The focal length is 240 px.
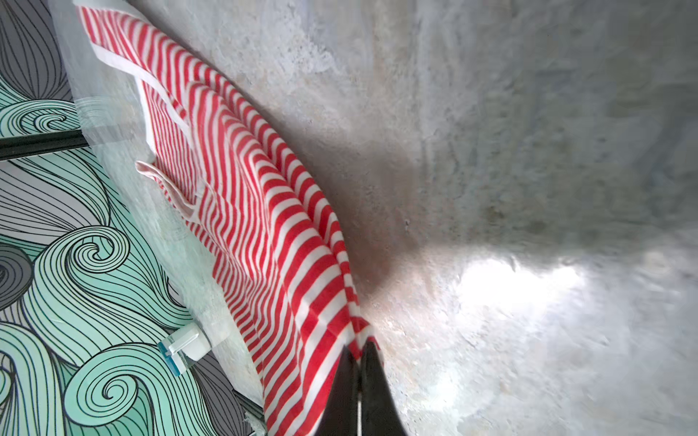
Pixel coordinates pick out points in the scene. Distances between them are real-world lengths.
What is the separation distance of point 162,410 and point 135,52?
761 millimetres

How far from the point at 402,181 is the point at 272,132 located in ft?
0.270

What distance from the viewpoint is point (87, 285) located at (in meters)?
0.571

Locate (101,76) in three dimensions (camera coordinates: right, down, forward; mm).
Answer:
(-333, -169, 319)

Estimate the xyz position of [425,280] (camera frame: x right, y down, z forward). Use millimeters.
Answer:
(33, 30, 121)

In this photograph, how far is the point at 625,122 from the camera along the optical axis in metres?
0.062

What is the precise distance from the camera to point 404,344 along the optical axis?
150 millimetres

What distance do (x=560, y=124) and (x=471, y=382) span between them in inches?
4.78

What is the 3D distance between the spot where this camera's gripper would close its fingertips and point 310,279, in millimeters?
34

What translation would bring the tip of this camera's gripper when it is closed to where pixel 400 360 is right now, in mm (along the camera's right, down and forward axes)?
(29, 38, 65)

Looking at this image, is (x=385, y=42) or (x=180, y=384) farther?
(x=180, y=384)

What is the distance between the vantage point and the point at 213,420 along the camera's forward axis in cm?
64.8

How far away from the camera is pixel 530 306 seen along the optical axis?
0.310 feet

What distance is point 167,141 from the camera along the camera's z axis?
0.765 feet

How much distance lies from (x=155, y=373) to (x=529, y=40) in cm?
87.2

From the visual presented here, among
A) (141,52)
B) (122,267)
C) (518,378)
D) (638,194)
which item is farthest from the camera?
(122,267)

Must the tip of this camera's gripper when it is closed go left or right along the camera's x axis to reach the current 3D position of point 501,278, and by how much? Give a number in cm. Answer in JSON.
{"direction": "right", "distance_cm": 5.8}

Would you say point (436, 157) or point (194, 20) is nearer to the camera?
point (436, 157)

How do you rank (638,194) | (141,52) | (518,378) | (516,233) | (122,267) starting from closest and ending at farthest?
1. (638,194)
2. (516,233)
3. (518,378)
4. (141,52)
5. (122,267)

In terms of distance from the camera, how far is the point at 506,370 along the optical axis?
11.2 centimetres

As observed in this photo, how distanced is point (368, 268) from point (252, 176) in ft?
0.273

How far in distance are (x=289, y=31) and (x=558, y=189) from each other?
124 mm

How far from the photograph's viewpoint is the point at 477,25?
0.238 feet

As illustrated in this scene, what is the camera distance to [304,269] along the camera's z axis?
112 mm

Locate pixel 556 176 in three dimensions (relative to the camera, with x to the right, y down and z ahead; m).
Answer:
(0.061, -0.011, 0.075)

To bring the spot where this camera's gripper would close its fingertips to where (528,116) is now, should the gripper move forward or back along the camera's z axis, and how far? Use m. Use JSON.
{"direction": "back", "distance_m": 0.021}

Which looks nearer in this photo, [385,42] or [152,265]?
[385,42]
